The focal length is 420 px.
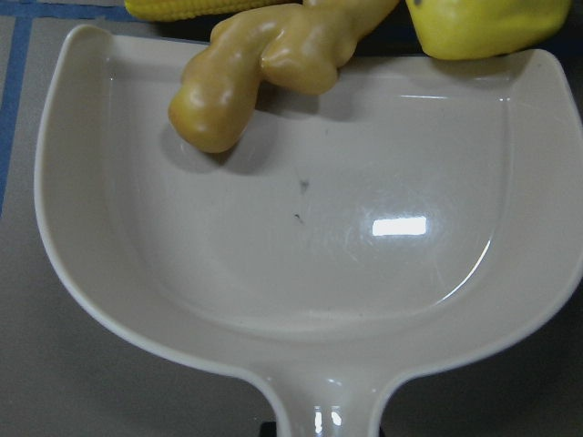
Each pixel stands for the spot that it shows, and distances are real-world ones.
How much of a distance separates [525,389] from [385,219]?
113mm

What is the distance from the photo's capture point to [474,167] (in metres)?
0.223

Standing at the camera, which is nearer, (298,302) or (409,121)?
(298,302)

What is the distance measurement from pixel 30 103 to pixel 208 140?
0.113 m

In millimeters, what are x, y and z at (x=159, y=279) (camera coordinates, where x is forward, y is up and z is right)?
(207, -29, -64)

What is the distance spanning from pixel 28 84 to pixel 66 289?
0.118 m

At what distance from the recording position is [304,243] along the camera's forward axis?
21.2 centimetres

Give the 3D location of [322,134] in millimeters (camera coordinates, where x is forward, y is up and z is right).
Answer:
(226, 46, 16)

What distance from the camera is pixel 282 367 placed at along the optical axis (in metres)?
0.162

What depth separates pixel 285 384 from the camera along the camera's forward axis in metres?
0.153

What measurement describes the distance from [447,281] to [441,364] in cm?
6.1

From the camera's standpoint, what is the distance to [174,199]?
8.45 inches

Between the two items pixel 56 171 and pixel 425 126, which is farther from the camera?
pixel 425 126

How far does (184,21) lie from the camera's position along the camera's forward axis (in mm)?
240

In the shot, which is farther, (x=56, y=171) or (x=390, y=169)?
(x=390, y=169)

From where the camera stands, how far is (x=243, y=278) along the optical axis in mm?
208

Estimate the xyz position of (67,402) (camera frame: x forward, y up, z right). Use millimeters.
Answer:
(214, -92, -114)

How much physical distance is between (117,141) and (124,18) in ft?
0.256

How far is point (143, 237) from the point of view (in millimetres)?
210

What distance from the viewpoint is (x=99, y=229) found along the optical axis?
0.658ft

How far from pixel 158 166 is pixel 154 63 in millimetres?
57
